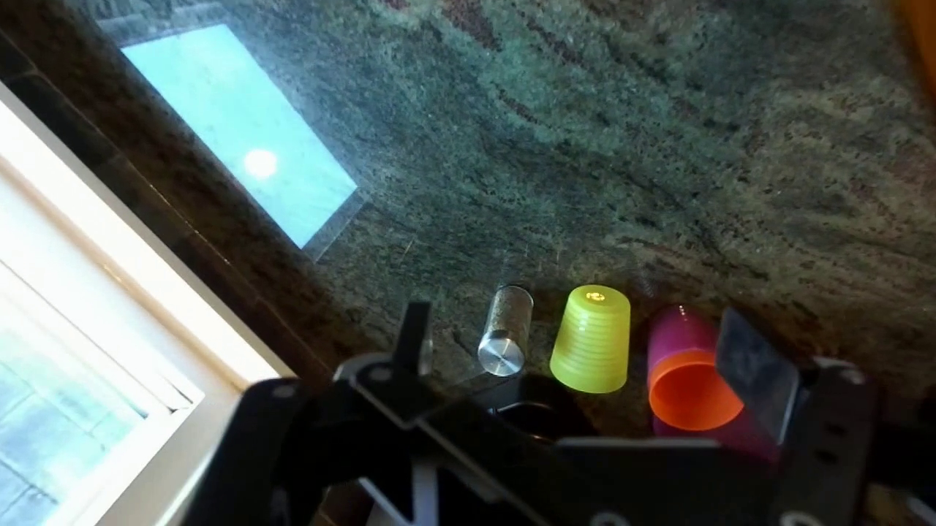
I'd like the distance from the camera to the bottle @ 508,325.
49.5 centimeters
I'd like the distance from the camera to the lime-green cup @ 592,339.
49.6 centimeters
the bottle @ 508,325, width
4.1 centimeters
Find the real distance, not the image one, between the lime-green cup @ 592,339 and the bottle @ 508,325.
7.9 centimeters
